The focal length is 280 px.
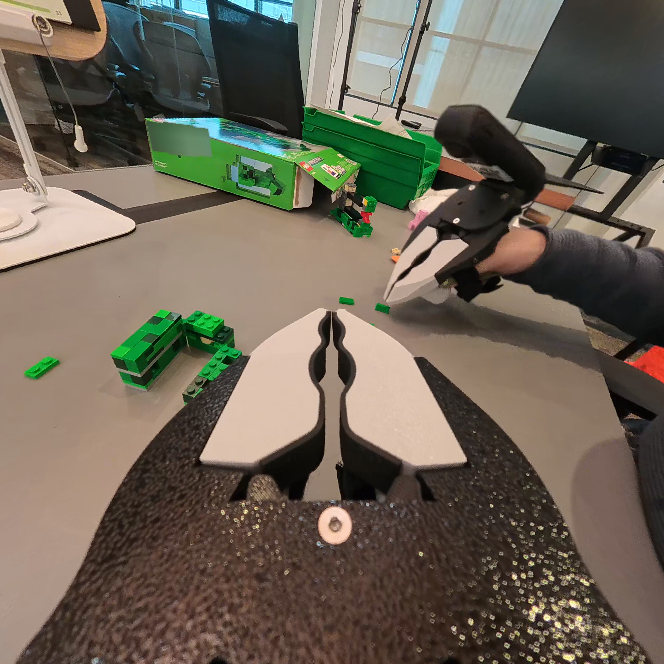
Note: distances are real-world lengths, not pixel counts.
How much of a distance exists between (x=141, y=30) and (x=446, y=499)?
13.415 feet

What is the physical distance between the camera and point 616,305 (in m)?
0.29

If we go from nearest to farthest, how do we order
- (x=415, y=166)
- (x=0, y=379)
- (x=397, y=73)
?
(x=0, y=379), (x=415, y=166), (x=397, y=73)

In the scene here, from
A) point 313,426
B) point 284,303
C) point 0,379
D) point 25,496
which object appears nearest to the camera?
point 313,426

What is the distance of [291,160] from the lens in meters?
0.43

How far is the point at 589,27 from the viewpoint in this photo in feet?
5.77

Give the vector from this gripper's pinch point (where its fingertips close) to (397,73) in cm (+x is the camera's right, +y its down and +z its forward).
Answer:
(80.8, -315.7, 327.2)

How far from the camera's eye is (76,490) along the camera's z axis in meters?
0.14

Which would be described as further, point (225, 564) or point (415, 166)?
point (415, 166)

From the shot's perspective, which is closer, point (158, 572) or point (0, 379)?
point (158, 572)

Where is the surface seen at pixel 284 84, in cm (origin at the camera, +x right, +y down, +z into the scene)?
(-21.7, -111.9, 126.0)

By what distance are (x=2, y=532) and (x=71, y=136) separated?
130.03 inches

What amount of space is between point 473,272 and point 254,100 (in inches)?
53.48

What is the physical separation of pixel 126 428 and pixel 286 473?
155mm

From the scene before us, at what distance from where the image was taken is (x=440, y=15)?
9.852ft

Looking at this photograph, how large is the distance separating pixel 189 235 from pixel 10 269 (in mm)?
166

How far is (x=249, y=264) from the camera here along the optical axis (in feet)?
1.11

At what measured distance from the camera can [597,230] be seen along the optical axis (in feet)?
9.80

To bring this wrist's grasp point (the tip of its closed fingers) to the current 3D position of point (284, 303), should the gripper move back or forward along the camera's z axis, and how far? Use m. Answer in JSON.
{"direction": "forward", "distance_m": 0.150}

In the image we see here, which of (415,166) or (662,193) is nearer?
(415,166)

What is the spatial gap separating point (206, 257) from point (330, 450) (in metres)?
0.26

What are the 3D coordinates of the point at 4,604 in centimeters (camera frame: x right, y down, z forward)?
(-13.2, 11.0, 11.2)

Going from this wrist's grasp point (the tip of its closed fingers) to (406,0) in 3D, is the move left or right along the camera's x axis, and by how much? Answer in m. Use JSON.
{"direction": "right", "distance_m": 0.817}

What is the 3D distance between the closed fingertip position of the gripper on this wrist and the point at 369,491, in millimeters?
113

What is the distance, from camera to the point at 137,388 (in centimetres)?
19.0

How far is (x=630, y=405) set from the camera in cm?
37.2

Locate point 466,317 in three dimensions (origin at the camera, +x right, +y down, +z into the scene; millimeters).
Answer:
(166, -18, 345)
